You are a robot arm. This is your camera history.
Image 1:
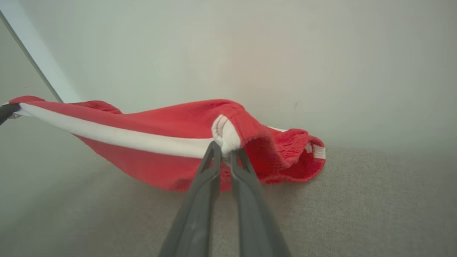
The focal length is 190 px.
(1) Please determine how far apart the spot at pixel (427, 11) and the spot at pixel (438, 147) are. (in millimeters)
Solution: approximately 241 mm
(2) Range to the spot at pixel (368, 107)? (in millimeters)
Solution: approximately 354 mm
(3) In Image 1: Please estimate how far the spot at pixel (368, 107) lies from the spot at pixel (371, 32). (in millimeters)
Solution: approximately 132 mm
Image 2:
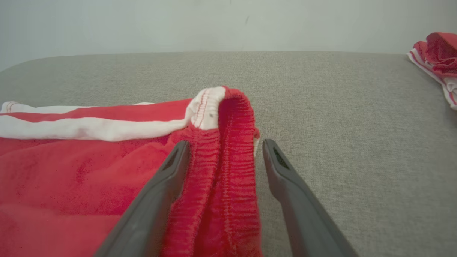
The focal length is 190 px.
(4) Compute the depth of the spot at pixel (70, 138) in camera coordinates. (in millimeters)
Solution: approximately 153 mm
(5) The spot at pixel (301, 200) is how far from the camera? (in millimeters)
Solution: approximately 69 mm
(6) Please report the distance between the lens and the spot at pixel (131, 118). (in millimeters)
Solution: approximately 148 mm
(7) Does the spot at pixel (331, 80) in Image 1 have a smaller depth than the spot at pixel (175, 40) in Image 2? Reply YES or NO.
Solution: YES
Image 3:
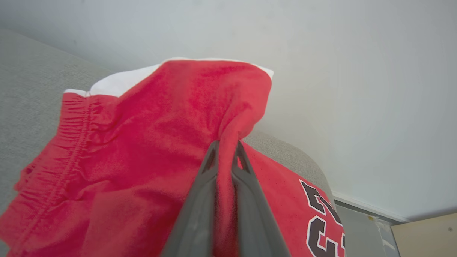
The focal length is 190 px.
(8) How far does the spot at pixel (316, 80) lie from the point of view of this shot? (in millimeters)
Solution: approximately 350 mm
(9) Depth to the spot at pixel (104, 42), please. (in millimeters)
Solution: approximately 365 mm
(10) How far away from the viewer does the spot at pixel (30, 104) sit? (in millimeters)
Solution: approximately 173 mm
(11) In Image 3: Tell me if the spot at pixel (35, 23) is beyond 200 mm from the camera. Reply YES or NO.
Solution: YES
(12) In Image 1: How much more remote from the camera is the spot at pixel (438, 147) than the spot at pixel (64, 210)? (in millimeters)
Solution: approximately 67 mm
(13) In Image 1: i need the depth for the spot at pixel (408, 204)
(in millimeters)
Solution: approximately 169 mm
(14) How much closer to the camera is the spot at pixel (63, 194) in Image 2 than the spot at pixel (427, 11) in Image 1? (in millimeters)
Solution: 131 mm
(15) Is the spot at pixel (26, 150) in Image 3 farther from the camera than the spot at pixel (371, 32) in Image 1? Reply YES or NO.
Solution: NO
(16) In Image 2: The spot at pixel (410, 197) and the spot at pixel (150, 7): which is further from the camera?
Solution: the spot at pixel (150, 7)
